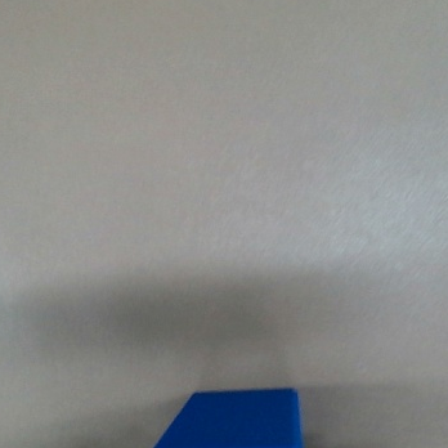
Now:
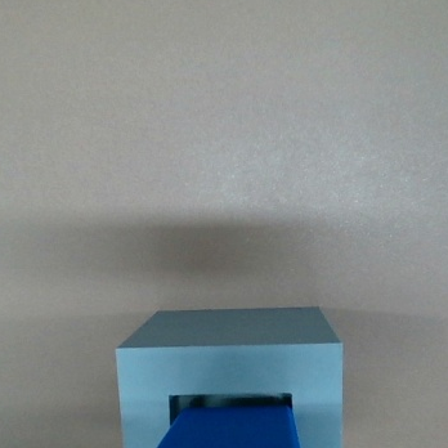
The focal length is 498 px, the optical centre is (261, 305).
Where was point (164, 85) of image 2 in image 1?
out of view
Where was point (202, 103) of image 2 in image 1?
out of view
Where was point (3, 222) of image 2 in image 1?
out of view
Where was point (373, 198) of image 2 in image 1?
out of view
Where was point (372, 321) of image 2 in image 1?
out of view
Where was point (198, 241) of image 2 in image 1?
out of view
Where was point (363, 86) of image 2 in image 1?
out of view
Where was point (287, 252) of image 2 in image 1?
out of view
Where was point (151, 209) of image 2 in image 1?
out of view
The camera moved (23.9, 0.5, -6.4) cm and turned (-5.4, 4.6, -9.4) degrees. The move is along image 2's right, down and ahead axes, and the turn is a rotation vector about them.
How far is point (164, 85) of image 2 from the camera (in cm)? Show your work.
Match in image 1: out of view, so can't triangulate
Estimated depth ≈ 25.4 cm
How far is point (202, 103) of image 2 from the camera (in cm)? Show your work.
Match in image 1: out of view, so can't triangulate
Estimated depth ≈ 25.5 cm
